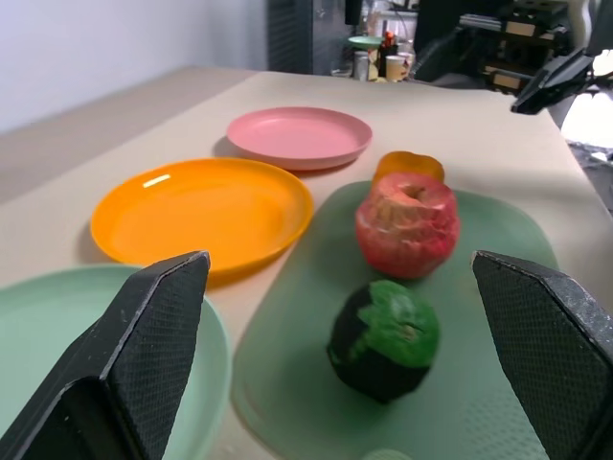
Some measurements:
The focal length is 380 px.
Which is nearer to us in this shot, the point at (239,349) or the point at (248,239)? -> the point at (239,349)
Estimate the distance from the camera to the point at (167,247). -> 0.314 metres
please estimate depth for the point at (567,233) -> 0.344 metres
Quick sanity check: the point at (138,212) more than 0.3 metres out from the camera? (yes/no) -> yes
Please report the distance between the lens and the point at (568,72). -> 0.223 metres
